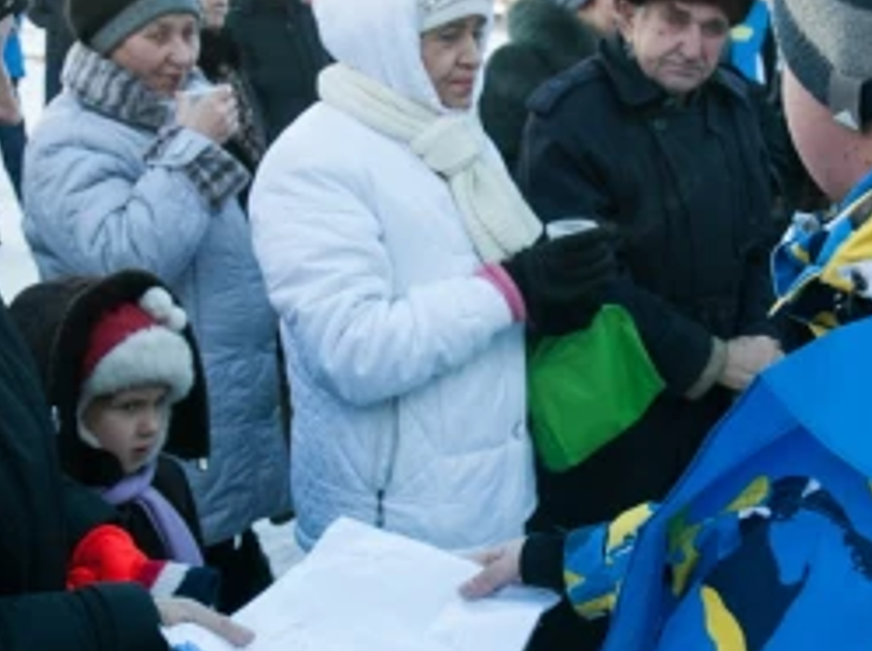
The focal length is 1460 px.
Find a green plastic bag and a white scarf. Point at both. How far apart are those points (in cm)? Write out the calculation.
Green plastic bag: pixel (590, 386), depth ≈ 184.6 cm
White scarf: pixel (443, 155), depth ≈ 172.4 cm
Gap across the image ≈ 32.5 cm
Depth gap = 184.6 - 172.4 = 12.2 cm
Straight-line distance = √(gap across the image² + depth gap²) = √(32.5² + 12.2²) = 34.7 cm
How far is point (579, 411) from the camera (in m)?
1.853
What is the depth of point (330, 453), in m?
1.809
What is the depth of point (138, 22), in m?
2.083
